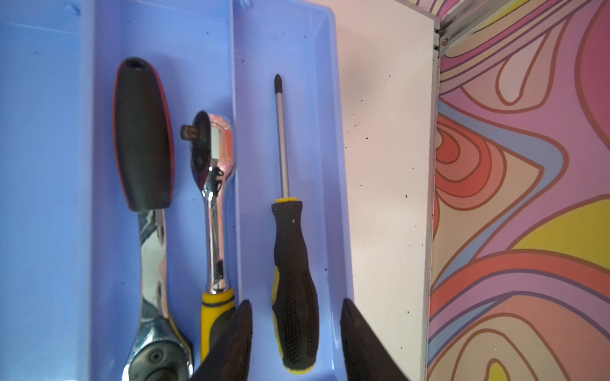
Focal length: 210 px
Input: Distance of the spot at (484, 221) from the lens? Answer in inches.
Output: Approximately 11.6 in.
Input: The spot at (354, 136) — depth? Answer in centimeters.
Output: Approximately 28.1 cm.
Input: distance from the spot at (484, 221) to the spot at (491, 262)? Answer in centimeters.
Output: Approximately 5.0 cm.
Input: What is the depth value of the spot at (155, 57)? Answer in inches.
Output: Approximately 4.5 in.
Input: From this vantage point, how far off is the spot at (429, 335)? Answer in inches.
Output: Approximately 13.6 in.
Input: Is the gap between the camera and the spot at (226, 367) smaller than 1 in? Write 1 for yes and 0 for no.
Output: 0
